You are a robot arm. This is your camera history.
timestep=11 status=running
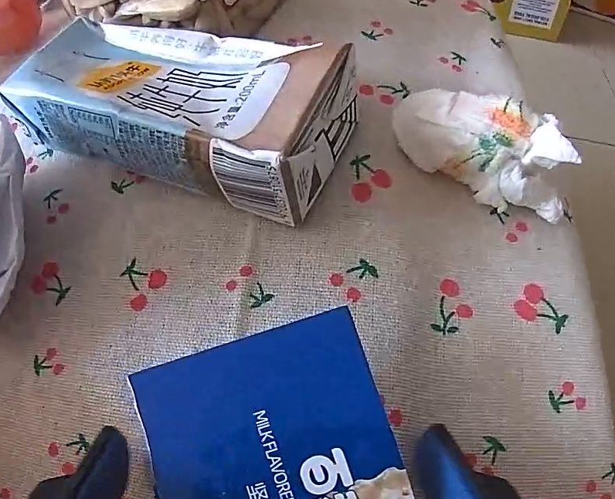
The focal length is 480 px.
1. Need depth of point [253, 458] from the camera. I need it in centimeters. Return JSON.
{"result_cm": 9.5}
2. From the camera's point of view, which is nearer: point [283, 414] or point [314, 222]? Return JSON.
{"result": "point [283, 414]"}
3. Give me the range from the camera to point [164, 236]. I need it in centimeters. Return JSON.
{"result_cm": 14.6}
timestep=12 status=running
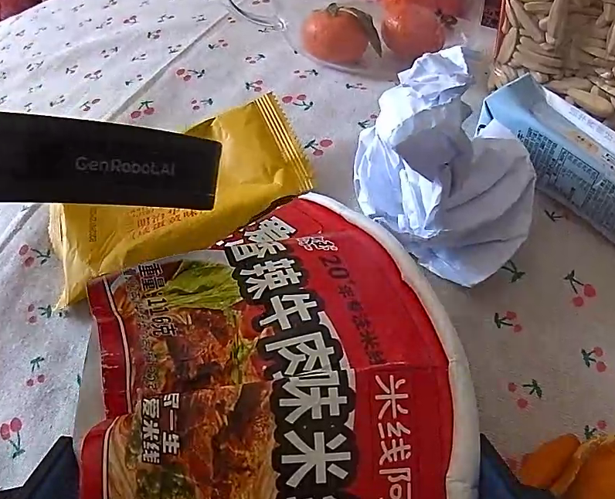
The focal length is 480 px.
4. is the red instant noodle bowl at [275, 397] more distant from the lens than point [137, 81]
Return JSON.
{"result": false}
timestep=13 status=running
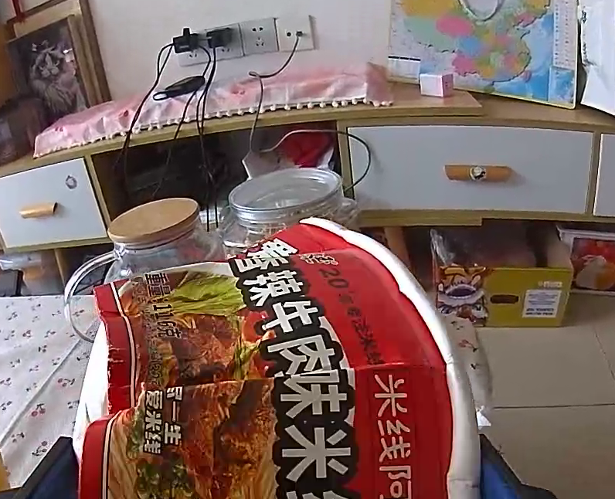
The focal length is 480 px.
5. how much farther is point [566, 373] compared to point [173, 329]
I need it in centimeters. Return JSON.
{"result_cm": 64.3}
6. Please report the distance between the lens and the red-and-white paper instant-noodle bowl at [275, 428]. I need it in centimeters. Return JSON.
{"result_cm": 9.4}
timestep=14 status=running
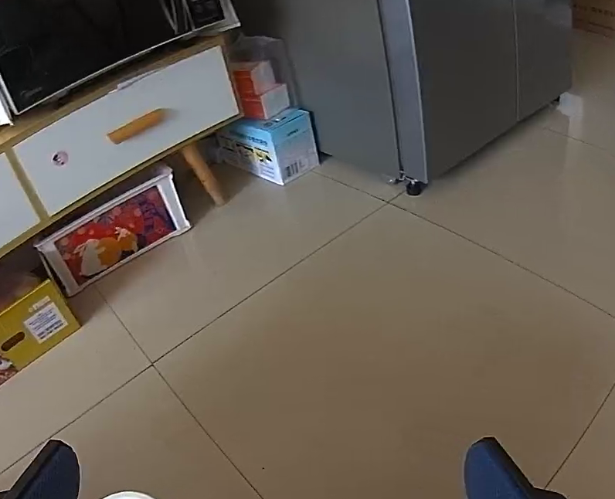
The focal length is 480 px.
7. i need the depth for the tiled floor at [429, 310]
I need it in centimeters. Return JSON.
{"result_cm": 77.0}
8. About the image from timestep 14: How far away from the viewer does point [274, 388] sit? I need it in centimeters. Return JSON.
{"result_cm": 70.3}
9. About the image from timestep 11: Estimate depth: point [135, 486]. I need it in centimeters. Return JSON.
{"result_cm": 11.1}
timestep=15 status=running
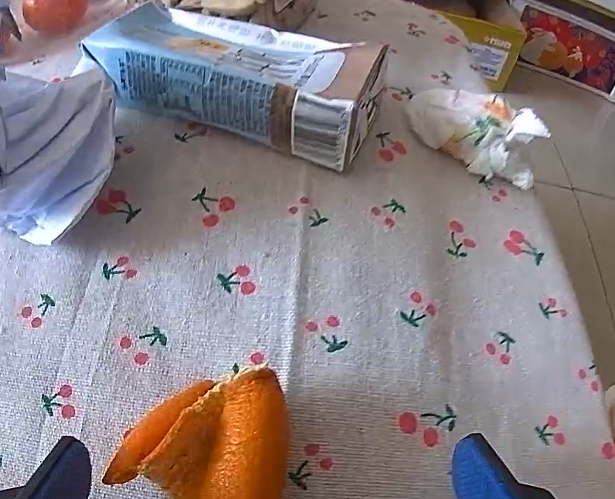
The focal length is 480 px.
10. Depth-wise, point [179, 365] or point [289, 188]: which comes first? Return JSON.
{"result": "point [179, 365]"}
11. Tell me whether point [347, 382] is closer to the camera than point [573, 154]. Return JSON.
{"result": true}
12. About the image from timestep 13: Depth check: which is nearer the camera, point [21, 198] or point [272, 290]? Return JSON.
{"result": "point [272, 290]"}
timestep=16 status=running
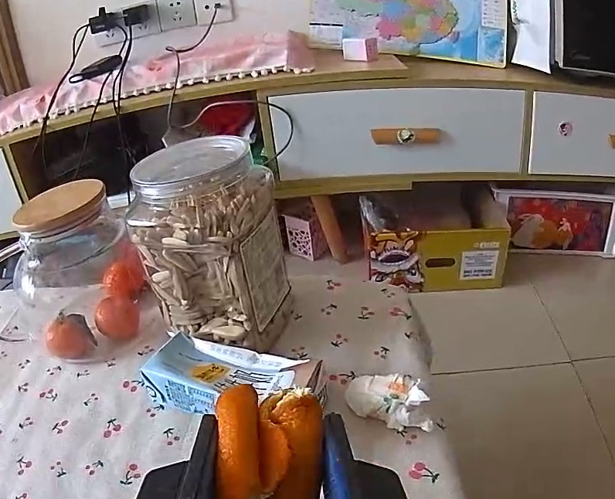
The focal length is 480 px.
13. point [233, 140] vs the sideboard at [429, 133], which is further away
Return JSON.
{"result": "sideboard at [429, 133]"}
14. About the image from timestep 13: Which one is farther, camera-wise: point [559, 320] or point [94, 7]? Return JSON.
{"result": "point [94, 7]"}
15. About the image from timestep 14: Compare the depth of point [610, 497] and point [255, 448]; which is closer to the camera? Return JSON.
{"result": "point [610, 497]"}
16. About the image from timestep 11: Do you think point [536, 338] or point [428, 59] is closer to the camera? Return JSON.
{"result": "point [536, 338]"}
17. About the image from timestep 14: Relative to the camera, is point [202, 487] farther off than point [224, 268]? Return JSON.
{"result": false}
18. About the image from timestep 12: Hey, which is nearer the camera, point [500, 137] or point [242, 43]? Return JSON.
{"result": "point [500, 137]"}
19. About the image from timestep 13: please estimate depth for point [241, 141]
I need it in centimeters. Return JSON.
{"result_cm": 105.1}
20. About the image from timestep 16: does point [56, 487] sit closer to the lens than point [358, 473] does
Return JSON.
{"result": false}
